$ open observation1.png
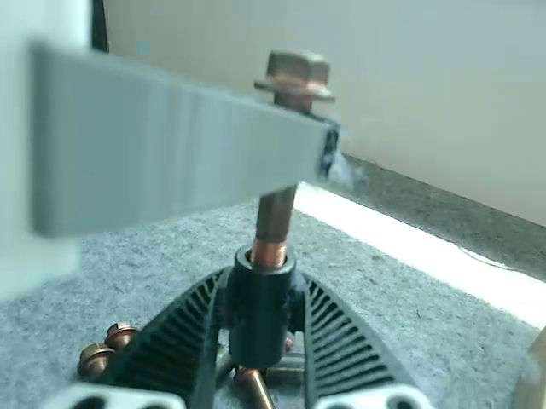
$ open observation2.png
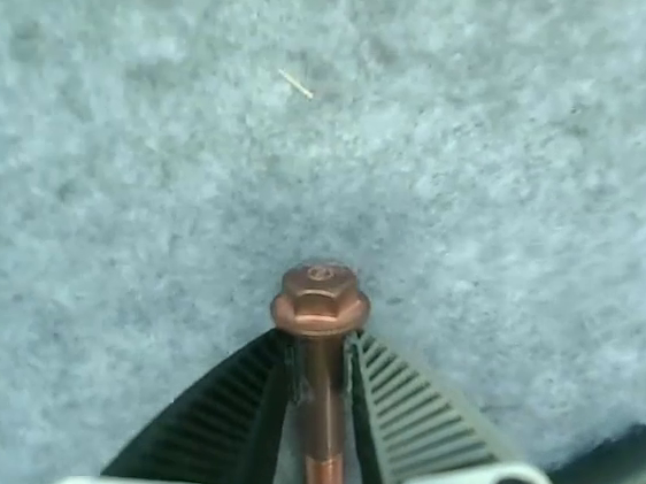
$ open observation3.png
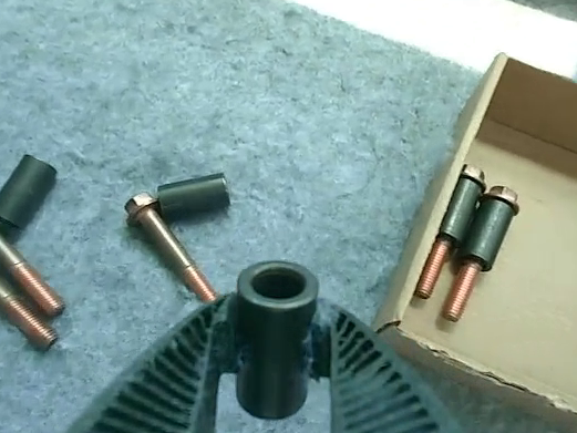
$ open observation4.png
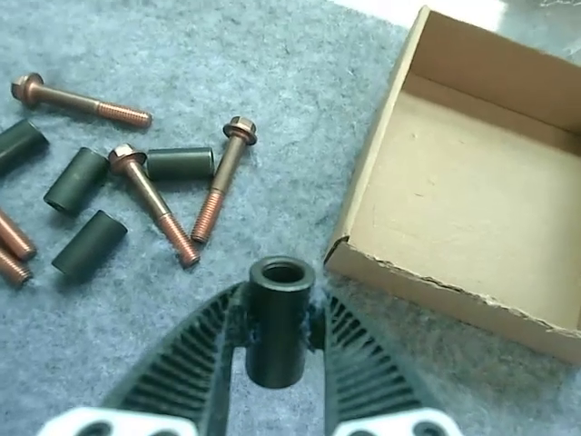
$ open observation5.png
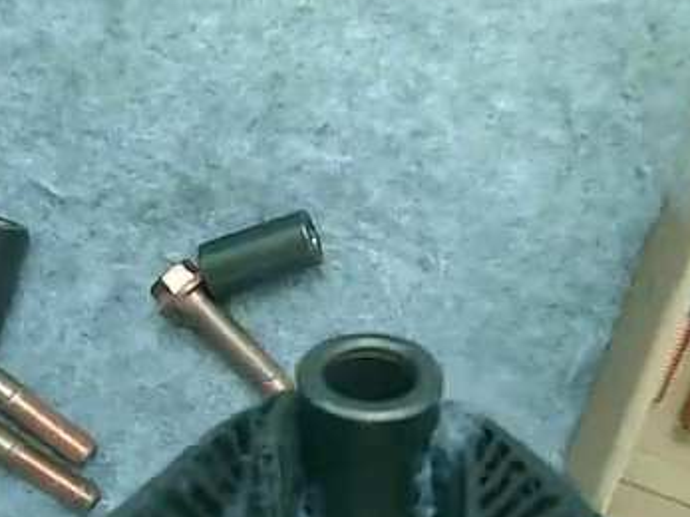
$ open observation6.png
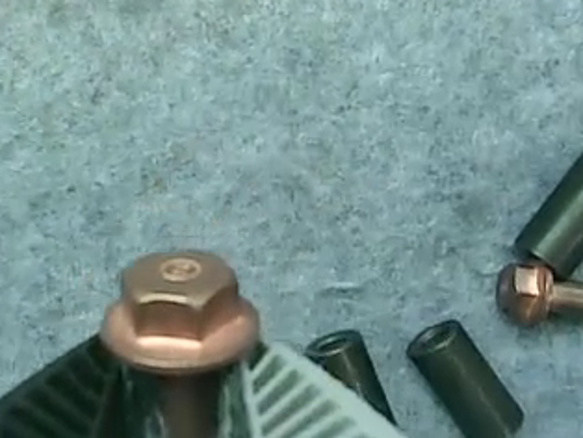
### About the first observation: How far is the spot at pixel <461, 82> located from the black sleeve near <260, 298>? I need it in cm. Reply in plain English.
About 39.0 cm.

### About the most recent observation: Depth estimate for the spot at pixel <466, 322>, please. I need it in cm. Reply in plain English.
The depth is 25.6 cm.

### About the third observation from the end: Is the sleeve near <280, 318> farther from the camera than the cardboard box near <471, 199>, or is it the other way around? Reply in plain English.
The cardboard box, by depth.

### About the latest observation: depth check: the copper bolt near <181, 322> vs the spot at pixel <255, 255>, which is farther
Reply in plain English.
It would be the spot at pixel <255, 255>.

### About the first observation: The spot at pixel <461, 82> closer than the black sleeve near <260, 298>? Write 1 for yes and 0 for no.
0

